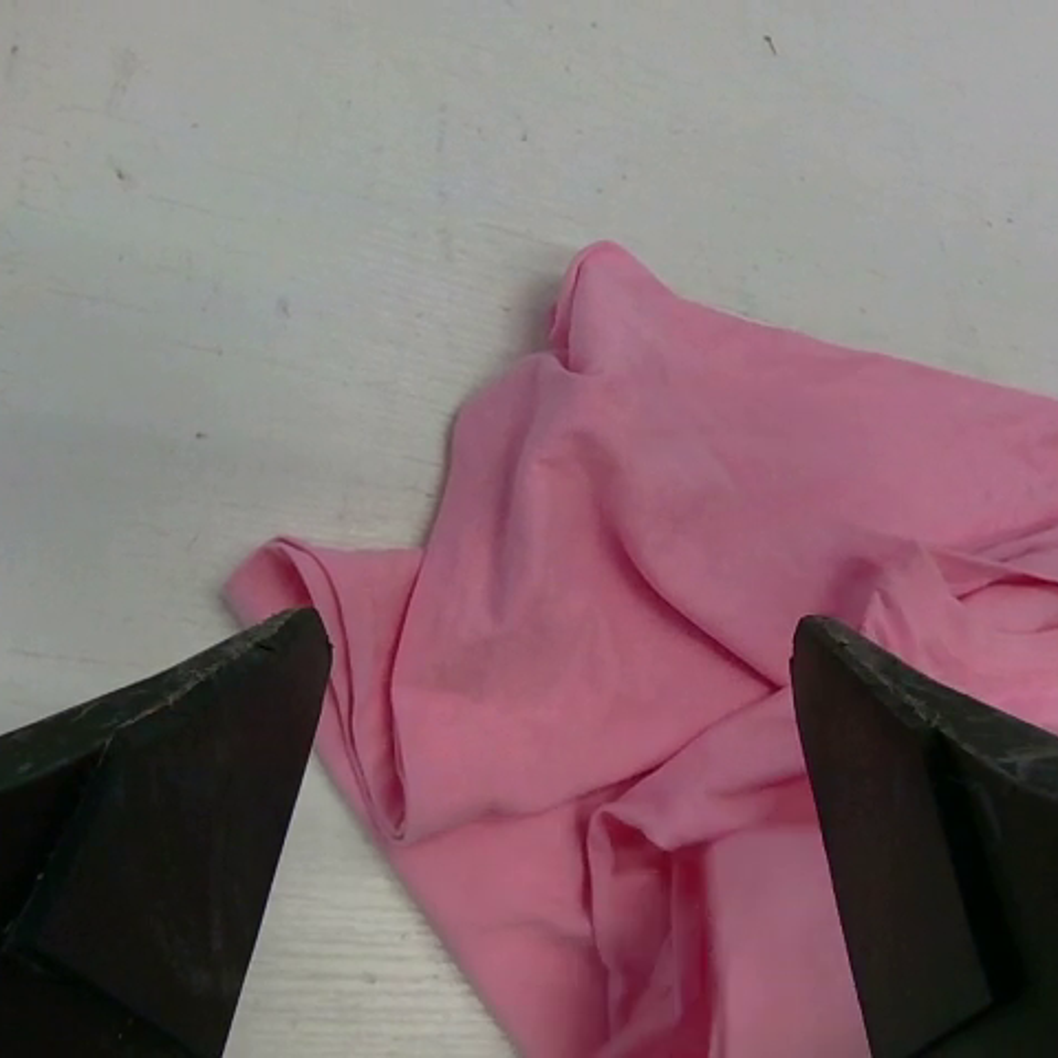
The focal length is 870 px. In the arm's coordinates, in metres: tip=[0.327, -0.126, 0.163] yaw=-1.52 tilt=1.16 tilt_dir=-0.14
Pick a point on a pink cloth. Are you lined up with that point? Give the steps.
Pink cloth: at (560, 737)
Going straight down, the gripper lands at: (392, 683)
Gap right in the picture ~ 0.058 m
Gap up in the picture ~ -0.016 m
Picture right, in the arm's axes = (cos(yaw), sin(yaw)) = (cos(-1.52), sin(-1.52)) = (0.051, -0.999)
Picture up, in the arm's axes = (-sin(yaw), cos(yaw)) = (0.999, 0.051)
Move = gap right * picture right + gap up * picture up = 0.058 * (0.051, -0.999) + (-0.016) * (0.999, 0.051) = (-0.013, -0.059) m
Target = tip + move = (0.327, -0.126) + (-0.013, -0.059) = (0.314, -0.185) m
Length of the move = sqrt((-0.013)**2 + (-0.059)**2) = 0.060 m
Lined up (within 0.02 m)? 0.060 >= 0.02, so no
